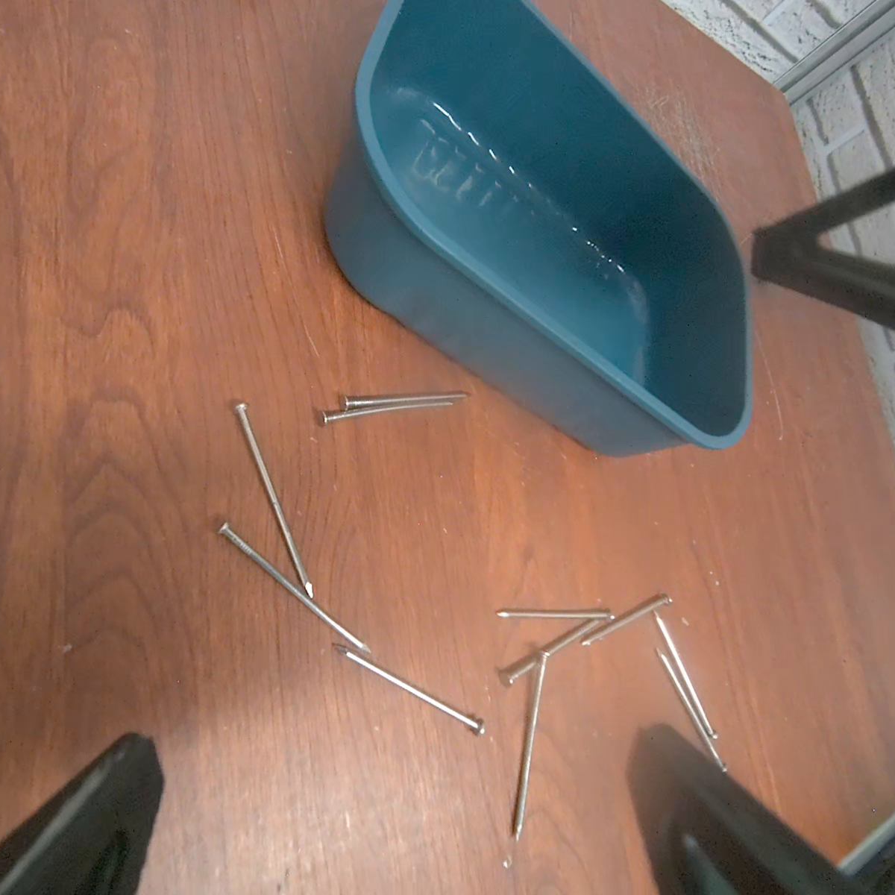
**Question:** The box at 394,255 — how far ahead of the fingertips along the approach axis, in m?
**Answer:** 0.151

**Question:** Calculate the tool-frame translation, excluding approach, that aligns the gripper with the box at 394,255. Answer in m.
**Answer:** left 0.003 and up 0.065

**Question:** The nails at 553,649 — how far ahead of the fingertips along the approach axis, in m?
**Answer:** 0.116

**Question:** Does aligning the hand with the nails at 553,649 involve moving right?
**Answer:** yep

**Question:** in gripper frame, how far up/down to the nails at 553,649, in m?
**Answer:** down 0.101

